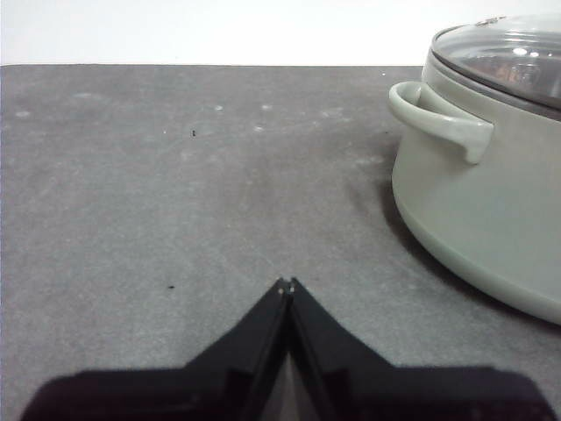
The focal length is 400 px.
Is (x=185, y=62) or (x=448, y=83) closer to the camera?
(x=448, y=83)

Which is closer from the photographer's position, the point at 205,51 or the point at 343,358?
the point at 343,358

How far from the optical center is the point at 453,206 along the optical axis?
25.8 centimetres

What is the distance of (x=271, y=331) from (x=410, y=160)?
0.23 meters

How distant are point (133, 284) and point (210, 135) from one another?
240 millimetres

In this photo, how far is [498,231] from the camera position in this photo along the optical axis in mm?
237

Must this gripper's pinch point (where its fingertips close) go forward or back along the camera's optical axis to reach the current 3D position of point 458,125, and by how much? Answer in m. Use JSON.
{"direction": "forward", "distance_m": 0.088}

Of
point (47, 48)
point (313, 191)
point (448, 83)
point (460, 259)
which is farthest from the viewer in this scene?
point (47, 48)

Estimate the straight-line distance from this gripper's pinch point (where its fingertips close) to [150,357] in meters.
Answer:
0.14

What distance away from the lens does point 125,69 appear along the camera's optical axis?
65.0 centimetres

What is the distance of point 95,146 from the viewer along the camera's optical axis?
0.43 m

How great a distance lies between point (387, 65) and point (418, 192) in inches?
21.53

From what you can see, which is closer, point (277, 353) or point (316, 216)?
point (277, 353)

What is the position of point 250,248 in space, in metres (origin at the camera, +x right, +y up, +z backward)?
(-0.029, -0.030, -0.312)

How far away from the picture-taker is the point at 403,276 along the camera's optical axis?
29.4 cm

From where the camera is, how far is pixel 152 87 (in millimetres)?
589

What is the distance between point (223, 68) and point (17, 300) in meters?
0.52

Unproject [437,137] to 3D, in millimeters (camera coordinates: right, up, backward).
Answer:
(87, 43, -231)

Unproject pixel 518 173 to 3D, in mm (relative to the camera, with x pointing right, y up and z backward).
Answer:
(124, 20, -215)

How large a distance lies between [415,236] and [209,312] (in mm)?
165

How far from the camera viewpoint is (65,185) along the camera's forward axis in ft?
1.21

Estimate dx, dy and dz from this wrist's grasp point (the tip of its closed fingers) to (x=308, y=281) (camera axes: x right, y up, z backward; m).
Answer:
(0.016, -0.024, -0.154)

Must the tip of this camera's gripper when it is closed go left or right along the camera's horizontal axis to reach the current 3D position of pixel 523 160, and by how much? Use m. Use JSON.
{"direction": "right", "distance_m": 0.125}

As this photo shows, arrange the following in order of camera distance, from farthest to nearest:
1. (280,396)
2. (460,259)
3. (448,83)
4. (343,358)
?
1. (460,259)
2. (448,83)
3. (280,396)
4. (343,358)

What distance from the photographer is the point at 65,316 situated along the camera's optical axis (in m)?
0.25

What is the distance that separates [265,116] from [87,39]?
1.163 feet

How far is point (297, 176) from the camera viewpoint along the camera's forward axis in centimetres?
40.4
